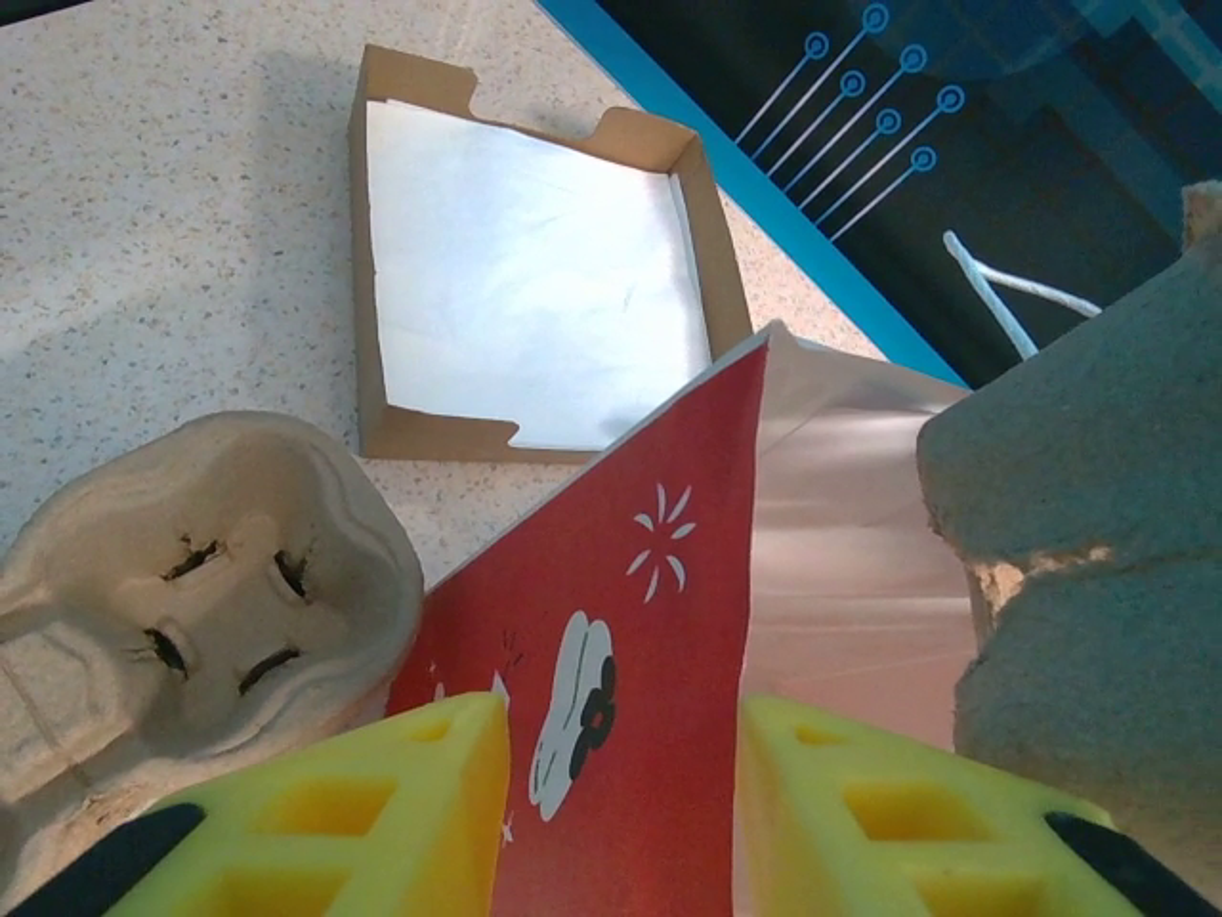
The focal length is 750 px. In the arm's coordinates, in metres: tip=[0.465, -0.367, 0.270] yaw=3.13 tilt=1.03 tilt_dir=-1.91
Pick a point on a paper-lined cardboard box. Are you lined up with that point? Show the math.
Paper-lined cardboard box: at (631, 138)
Going straight down, the gripper lands at: (330, 798)
Gap right in the image ≈ 0.108 m
Gap up in the image ≈ 0.379 m
Image right, in the arm's axes = (cos(yaw), sin(yaw)) = (cos(3.13), sin(3.13)) = (-1.000, 0.012)
Image up, in the arm's axes = (-sin(yaw), cos(yaw)) = (-0.012, -1.000)
Move = gap right · image right + gap up · image up = 0.108 · (-1.000, 0.012) + 0.379 · (-0.012, -1.000) = (-0.113, -0.378) m
New position = tip + move = (0.465, -0.367) + (-0.113, -0.378) = (0.352, -0.745) m
Distance to move = √((-0.113)² + (-0.378)²) = 0.395 m
Lined up (within 0.02 m)? 0.395 ≥ 0.02, so no
